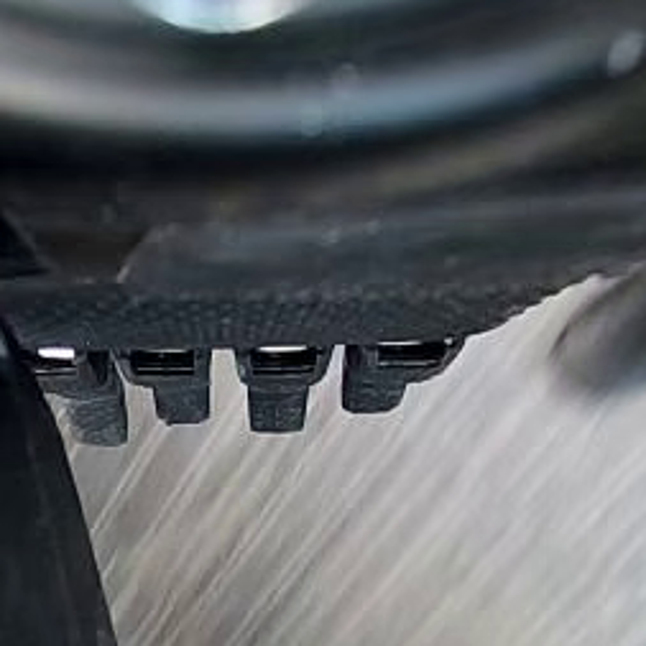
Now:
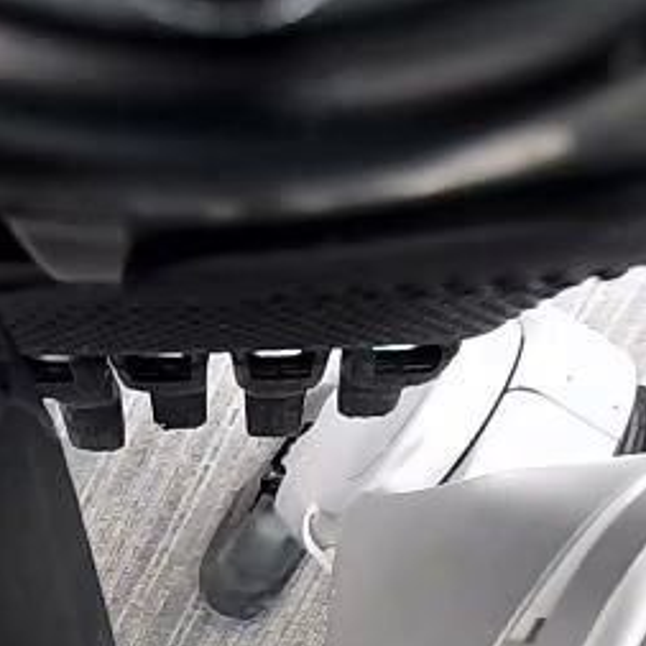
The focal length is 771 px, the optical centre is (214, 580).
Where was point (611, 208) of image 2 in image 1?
on the gripper
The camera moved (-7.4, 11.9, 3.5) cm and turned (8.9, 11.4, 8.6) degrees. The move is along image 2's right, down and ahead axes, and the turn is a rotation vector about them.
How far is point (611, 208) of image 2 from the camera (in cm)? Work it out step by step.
Match in image 1: it moves with the camera, so can't triangulate
Depth ≈ 5.0 cm
